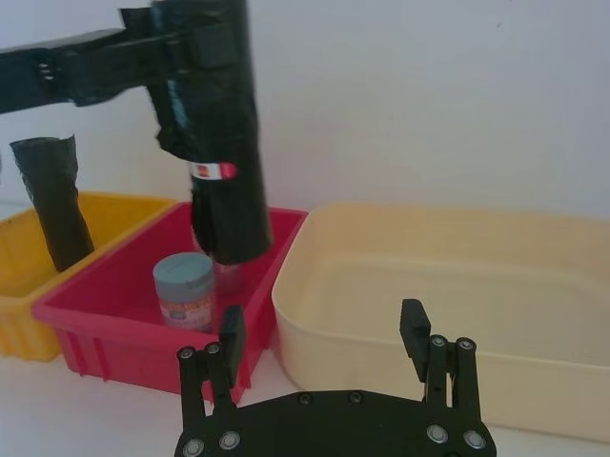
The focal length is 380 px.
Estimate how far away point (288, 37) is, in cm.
41.7
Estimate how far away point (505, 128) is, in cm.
39.8
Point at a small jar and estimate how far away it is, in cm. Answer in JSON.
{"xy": [183, 275], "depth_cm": 29.7}
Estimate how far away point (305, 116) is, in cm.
45.1
